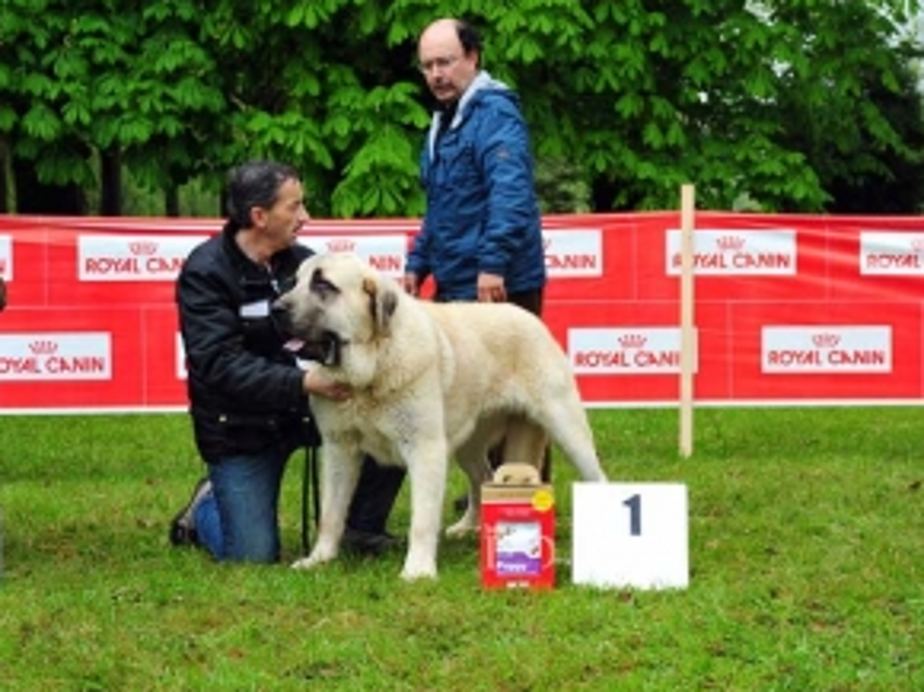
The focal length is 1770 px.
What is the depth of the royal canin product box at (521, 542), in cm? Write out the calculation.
Opposite edges: (517, 485), (517, 588)
Physical size ≈ 34.5 cm
Apparent size = 588 − 485 = 103 px
Depth = focal length × physical size / apparent size = 1770 × 34.5 / 103 = 592.9 cm
